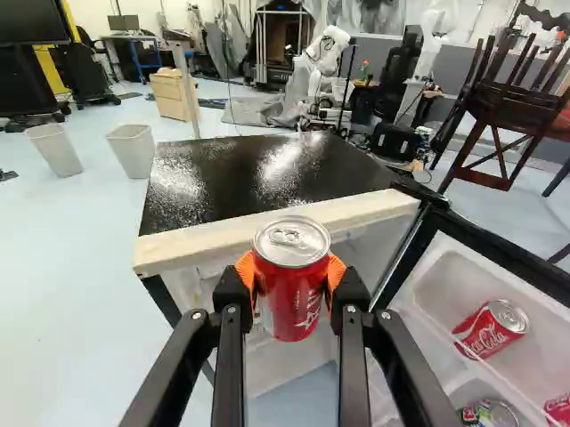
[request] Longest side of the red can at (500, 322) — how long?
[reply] 11.0 cm
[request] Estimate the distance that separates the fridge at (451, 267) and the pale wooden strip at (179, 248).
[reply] 42.0 cm
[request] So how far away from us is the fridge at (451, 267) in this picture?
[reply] 35.8 cm
